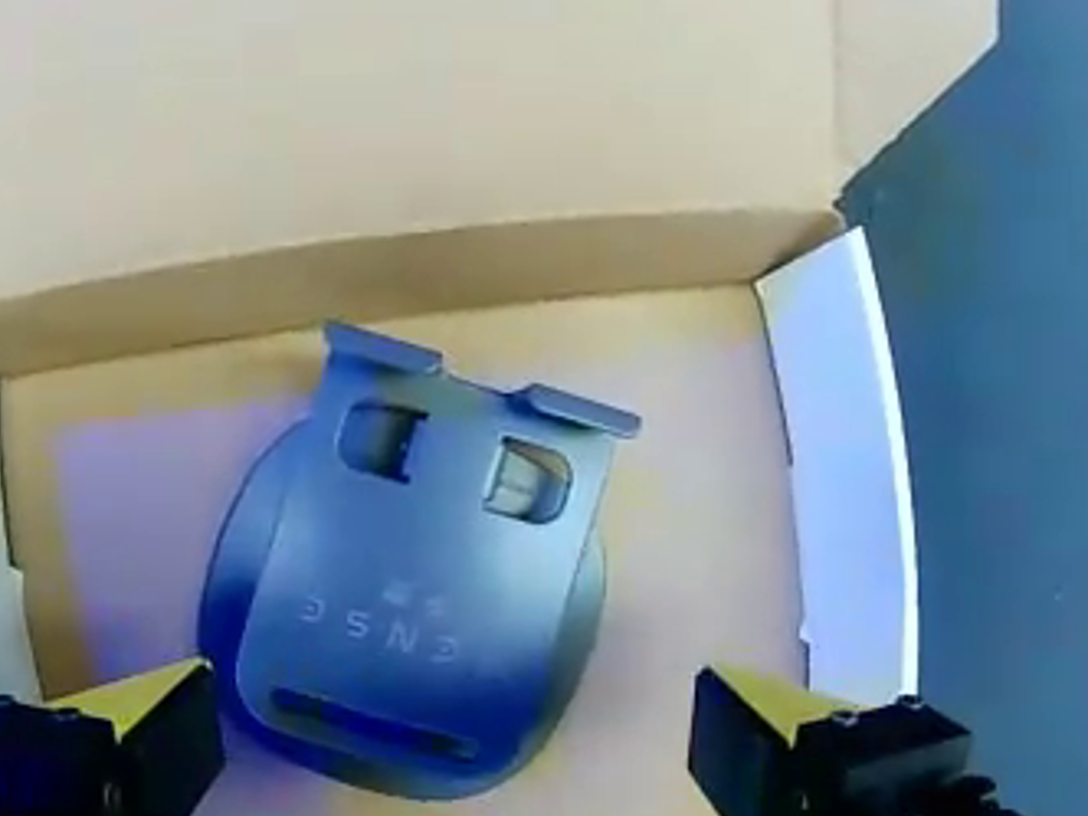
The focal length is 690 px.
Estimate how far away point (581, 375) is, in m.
0.148
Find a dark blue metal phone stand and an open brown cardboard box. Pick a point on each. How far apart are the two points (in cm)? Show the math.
Dark blue metal phone stand: pixel (401, 607), depth ≈ 12.2 cm
Open brown cardboard box: pixel (830, 427), depth ≈ 13.1 cm
Gap across the image ≈ 9.5 cm
Depth gap = 13.1 - 12.2 = 0.9 cm
Distance = sqrt(gap across the image^2 + depth gap^2) = sqrt(9.5^2 + 0.9^2) = 9.5 cm
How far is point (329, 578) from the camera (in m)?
0.122
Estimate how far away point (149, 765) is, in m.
0.079
